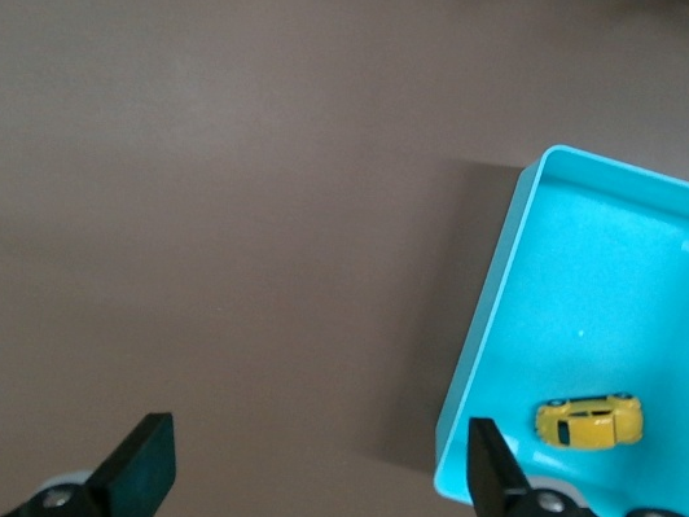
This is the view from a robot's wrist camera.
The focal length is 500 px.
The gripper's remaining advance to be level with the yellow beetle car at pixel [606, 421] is 0.31 m.
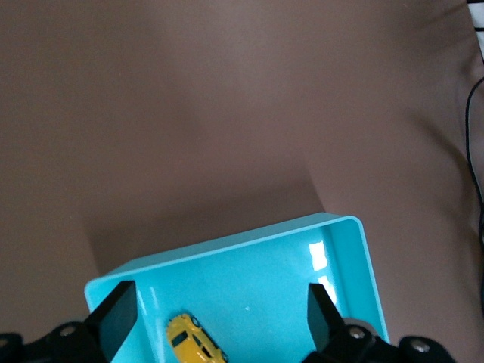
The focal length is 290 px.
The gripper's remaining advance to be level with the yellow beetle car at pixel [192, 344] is 0.21 m.
